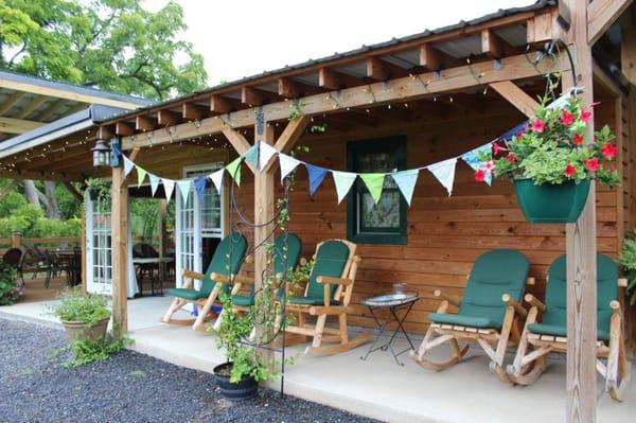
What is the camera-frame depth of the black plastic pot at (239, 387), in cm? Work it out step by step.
Opposite edges: (213, 368), (254, 396)
True size across the view ≈ 34.8 cm
Apparent size = √((254 − 213)² + (396 − 368)²) = 50 px
Focal length ≈ 500 px
Distance from the camera = focal length × true size / apparent size = 500 × 34.8 / 50 = 348.0 cm
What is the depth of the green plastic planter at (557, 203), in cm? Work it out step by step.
Opposite edges: (513, 186), (590, 186)
True size across the view ≈ 33.5 cm
Apparent size = 590 − 513 = 77 px
Distance from the camera = focal length × true size / apparent size = 500 × 33.5 / 77 = 217.5 cm
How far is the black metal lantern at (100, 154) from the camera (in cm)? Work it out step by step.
Opposite edges: (100, 138), (102, 167)
True size across the view ≈ 29.1 cm
Apparent size = √((102 − 100)² + (167 − 138)²) = 29 px
Distance from the camera = focal length × true size / apparent size = 500 × 29.1 / 29 = 501.7 cm
